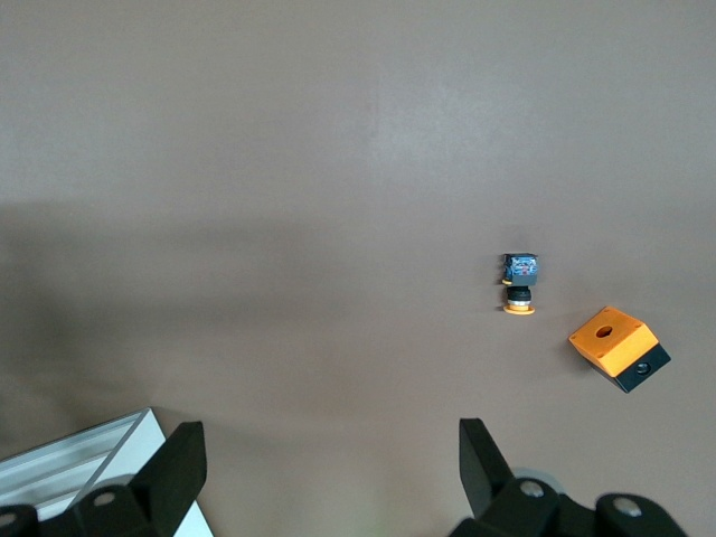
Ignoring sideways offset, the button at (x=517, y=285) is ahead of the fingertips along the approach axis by 38.9 centimeters.
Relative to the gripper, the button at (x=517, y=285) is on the right.
